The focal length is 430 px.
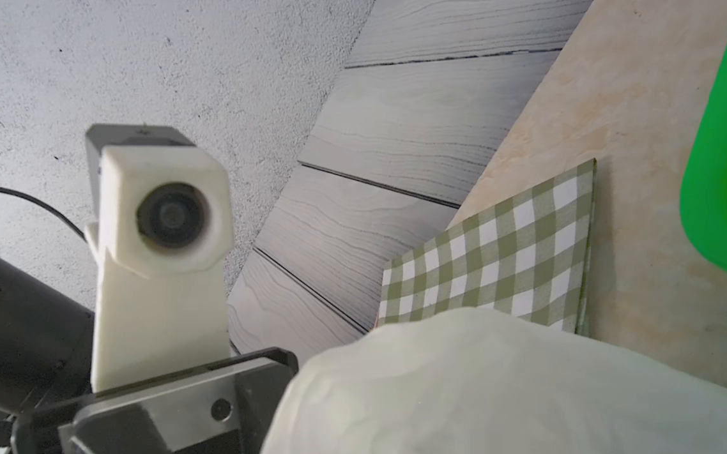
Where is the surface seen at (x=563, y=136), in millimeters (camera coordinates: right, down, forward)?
(215, -86, 509)

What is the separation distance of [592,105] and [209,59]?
1.442 ft

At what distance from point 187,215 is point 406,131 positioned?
527 mm

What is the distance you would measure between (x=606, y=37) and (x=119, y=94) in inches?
22.13

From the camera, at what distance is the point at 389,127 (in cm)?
62.7

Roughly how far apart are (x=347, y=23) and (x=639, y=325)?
46.4 centimetres

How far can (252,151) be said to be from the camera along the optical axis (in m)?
0.59

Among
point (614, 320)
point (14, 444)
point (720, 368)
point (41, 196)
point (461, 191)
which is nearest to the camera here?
point (14, 444)

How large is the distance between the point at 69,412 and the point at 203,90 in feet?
1.64

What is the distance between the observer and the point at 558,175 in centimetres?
45.7

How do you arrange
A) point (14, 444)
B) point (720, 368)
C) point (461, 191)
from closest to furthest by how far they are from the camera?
point (14, 444) < point (720, 368) < point (461, 191)

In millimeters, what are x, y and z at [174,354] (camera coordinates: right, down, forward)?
(-65, 41, 138)

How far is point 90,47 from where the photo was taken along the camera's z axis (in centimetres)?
51.4

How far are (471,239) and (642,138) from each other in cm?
17.7

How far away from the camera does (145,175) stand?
0.12 m

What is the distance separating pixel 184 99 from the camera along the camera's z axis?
0.56 metres

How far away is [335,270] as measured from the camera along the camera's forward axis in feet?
2.13

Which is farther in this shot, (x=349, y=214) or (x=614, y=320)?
(x=349, y=214)

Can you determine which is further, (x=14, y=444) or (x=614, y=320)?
(x=614, y=320)

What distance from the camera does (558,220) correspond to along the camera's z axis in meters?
0.43

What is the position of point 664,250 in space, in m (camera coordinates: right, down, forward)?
(0.228, 0.020, 0.348)

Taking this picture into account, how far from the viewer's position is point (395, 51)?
612mm

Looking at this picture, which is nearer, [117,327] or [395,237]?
[117,327]
